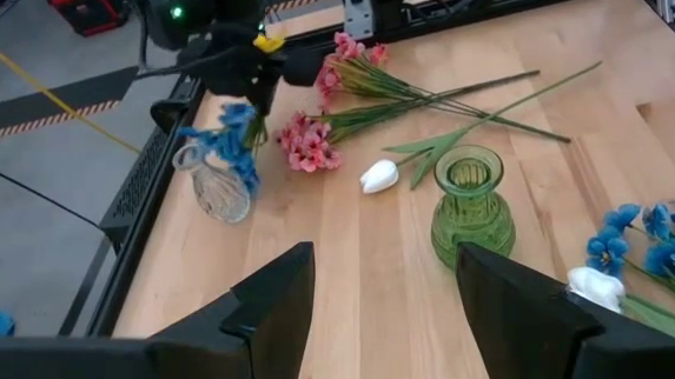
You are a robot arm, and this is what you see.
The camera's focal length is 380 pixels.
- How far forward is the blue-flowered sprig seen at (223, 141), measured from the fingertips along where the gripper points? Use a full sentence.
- The along-axis distance from the fingertips to the blue-flowered sprig seen at (223, 141) works out to 344 millimetres.
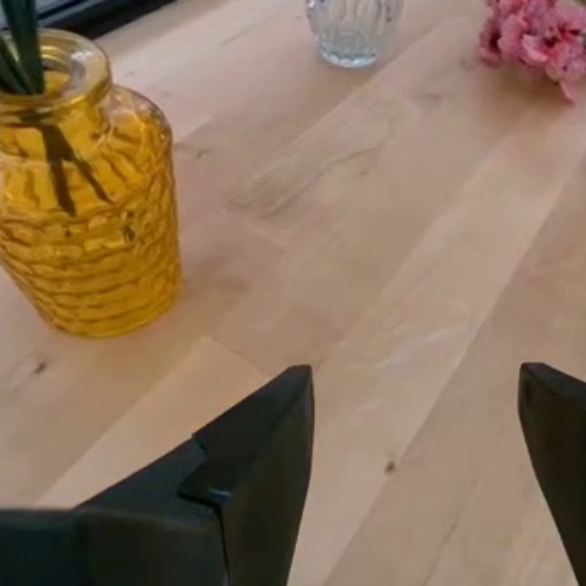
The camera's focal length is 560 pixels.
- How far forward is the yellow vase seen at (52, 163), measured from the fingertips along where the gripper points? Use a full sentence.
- The along-axis distance from the fingertips to the yellow vase seen at (52, 163) works out to 68 millimetres.
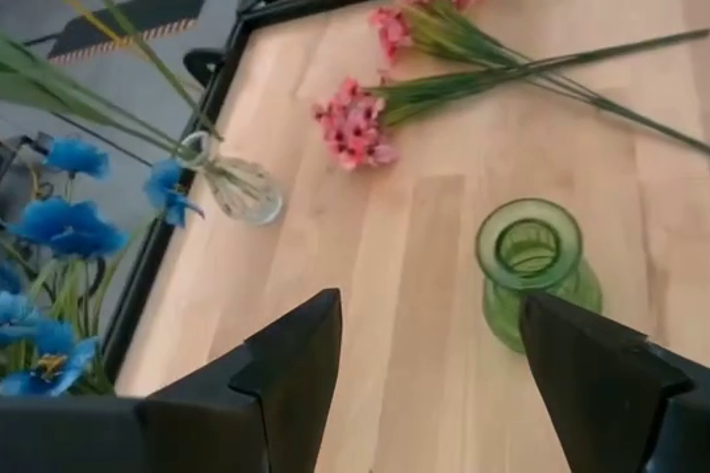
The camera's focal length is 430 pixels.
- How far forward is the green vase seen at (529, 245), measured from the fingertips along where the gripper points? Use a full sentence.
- The along-axis distance from the fingertips to the green vase seen at (529, 245) works out to 103 millimetres.
